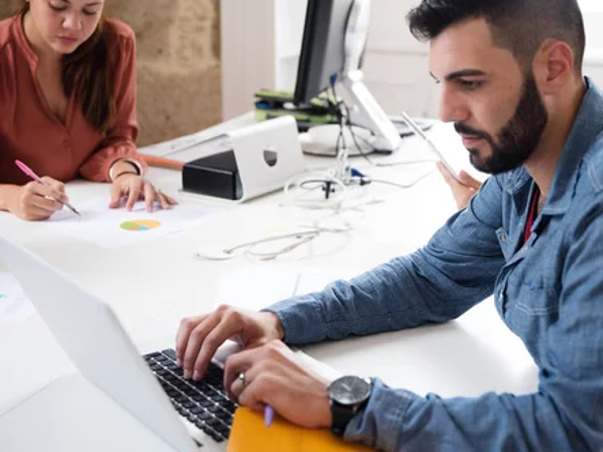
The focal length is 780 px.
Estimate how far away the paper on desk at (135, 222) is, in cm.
173.9
